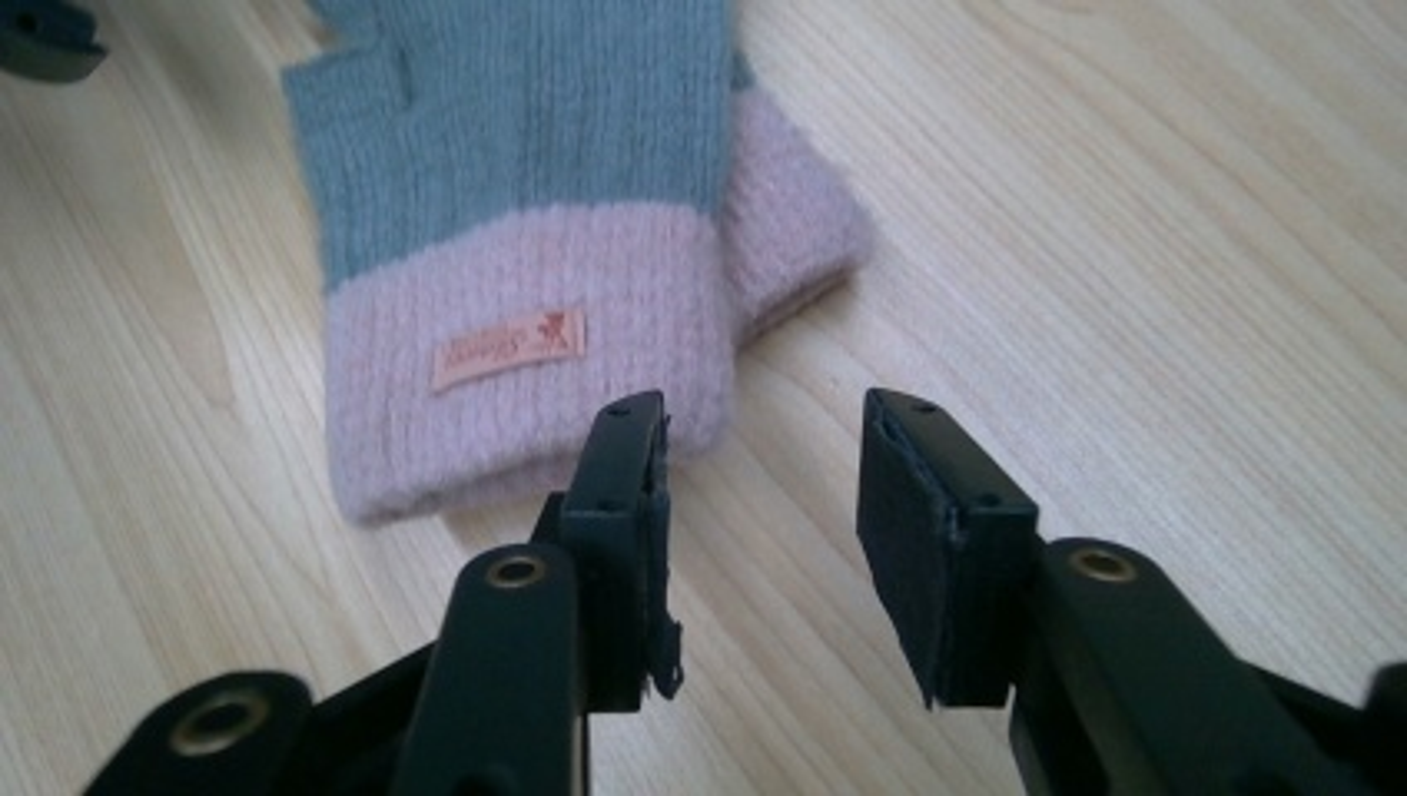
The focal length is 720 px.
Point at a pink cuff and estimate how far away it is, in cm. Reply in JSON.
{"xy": [529, 349], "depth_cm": 14.0}
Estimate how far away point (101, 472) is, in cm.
16.9
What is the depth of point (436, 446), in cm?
13.8
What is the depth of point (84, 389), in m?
0.175
